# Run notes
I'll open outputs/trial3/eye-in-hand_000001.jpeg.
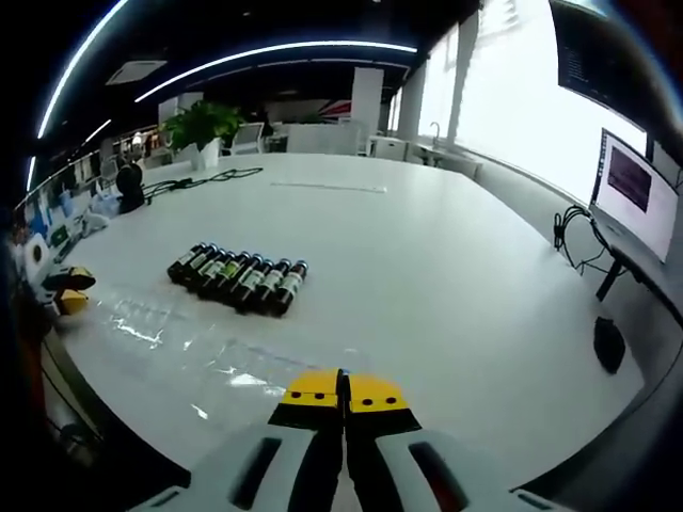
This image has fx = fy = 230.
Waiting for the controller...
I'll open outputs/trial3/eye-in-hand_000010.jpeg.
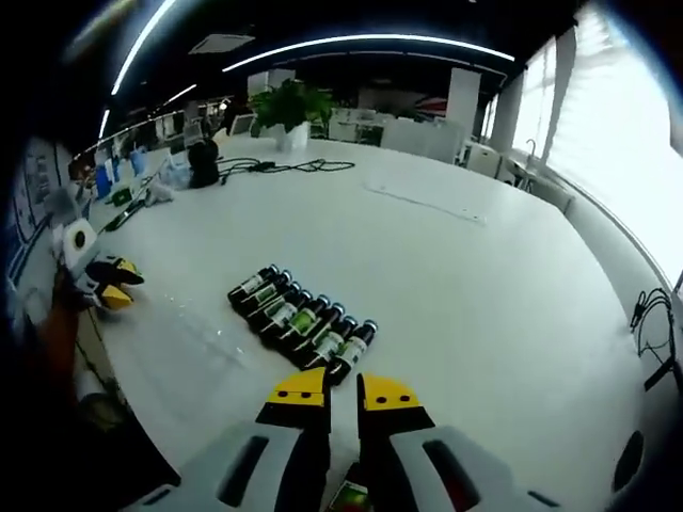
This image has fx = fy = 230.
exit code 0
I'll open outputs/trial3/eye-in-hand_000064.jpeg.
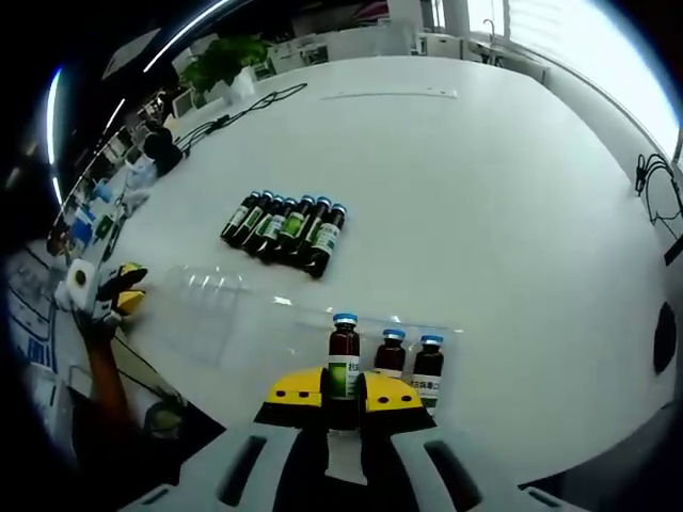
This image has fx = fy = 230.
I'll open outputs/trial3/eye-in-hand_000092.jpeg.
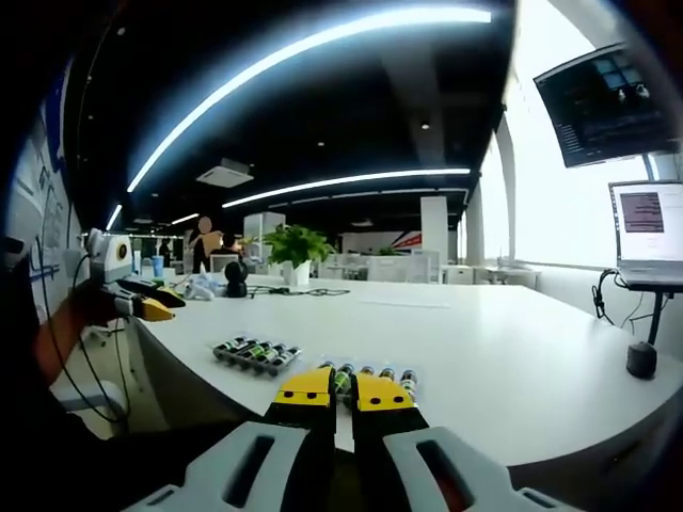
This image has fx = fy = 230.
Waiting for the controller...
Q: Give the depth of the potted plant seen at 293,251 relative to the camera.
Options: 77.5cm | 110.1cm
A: 110.1cm
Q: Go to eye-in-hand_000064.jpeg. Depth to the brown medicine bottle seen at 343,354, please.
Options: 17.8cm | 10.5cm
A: 10.5cm
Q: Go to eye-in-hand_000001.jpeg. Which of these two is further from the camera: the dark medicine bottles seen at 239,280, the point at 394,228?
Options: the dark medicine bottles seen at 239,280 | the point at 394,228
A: the point at 394,228
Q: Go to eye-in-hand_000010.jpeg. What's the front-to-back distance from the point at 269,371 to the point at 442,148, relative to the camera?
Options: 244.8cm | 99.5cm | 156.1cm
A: 99.5cm
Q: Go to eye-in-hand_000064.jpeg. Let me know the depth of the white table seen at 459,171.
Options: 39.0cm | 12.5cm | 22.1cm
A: 22.1cm
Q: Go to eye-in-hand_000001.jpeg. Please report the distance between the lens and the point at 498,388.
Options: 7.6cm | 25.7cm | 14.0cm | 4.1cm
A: 14.0cm
